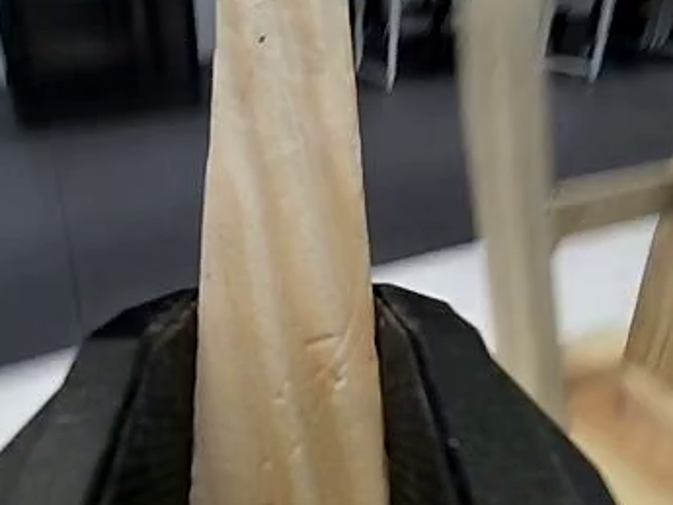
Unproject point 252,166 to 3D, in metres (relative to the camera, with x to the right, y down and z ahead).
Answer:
(-0.013, -0.014, 0.095)

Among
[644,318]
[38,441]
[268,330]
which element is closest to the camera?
[38,441]

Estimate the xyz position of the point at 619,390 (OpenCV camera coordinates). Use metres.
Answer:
(0.147, 0.072, 0.307)

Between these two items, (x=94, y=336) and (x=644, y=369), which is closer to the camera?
(x=94, y=336)

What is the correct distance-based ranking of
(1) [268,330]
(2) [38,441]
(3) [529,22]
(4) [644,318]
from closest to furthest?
(2) [38,441] < (1) [268,330] < (3) [529,22] < (4) [644,318]

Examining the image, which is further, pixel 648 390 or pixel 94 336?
pixel 648 390

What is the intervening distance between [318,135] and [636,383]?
0.279 m

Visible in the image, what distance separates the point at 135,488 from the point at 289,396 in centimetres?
2.6

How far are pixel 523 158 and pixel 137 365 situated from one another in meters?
0.143

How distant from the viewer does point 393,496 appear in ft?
0.261

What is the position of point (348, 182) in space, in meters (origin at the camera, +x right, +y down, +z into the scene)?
(0.002, -0.011, 0.094)

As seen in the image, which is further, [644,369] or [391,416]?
[644,369]

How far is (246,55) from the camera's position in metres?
0.099

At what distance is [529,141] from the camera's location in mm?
181

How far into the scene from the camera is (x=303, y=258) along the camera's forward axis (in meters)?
0.090

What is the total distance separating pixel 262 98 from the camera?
0.320ft

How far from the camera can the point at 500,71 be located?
0.169 m

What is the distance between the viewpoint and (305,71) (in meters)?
0.099

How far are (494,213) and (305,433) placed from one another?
13.0 cm

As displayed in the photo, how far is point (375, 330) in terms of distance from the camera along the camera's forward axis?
0.292ft

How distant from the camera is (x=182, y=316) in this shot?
8.7cm

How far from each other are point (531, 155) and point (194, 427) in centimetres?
13.7

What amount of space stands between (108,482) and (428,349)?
4.1 centimetres
